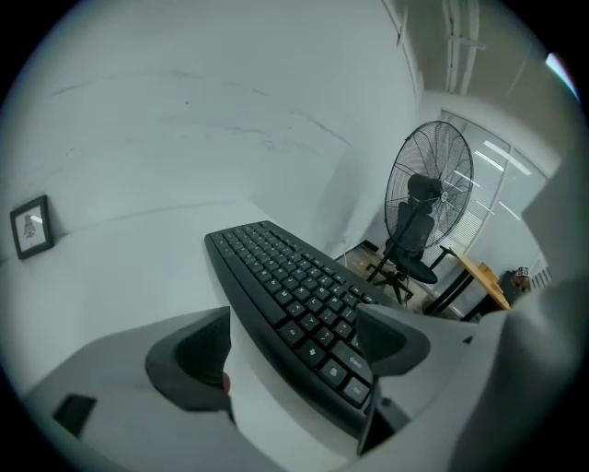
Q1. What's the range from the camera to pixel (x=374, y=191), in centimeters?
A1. 123.7 cm

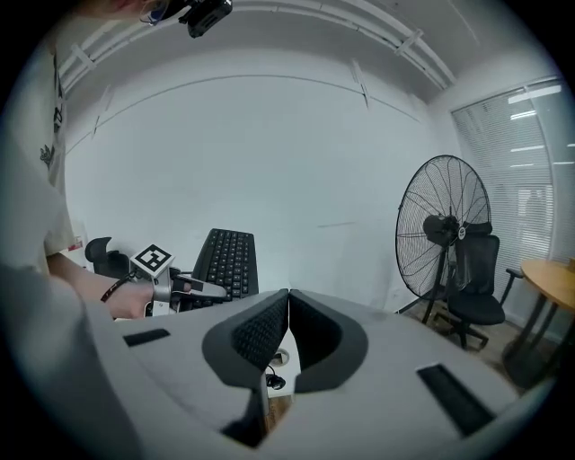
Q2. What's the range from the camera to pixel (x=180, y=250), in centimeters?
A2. 67.9 cm

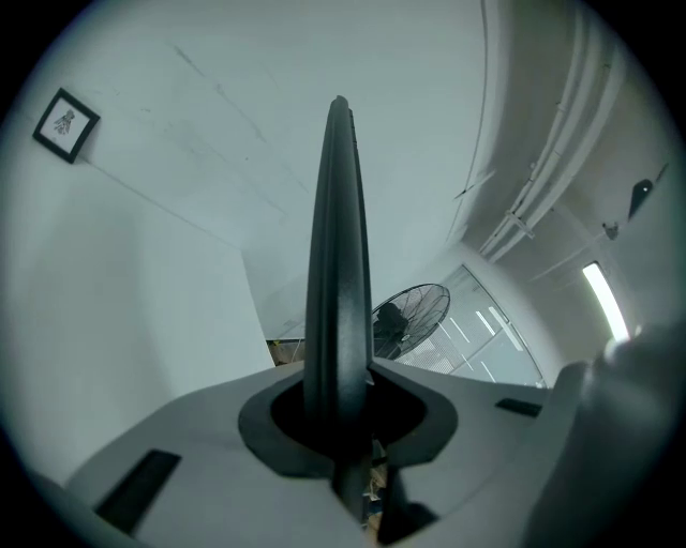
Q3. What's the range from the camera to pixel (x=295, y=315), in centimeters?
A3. 119.9 cm

